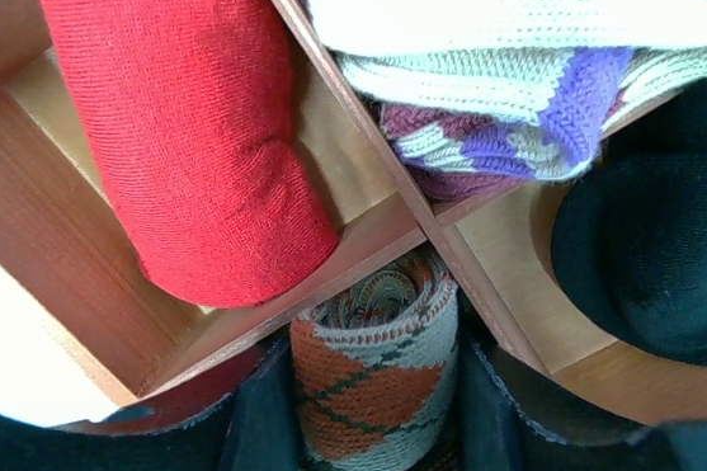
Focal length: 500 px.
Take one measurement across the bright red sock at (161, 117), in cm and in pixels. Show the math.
Real size ≈ 4.7 cm
Endpoints: (90, 148), (293, 62)
Apparent size = sqrt((293 - 90)^2 + (148 - 62)^2) = 220 px
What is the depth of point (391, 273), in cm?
12.1
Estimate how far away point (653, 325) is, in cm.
12.7
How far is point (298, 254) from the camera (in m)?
0.125
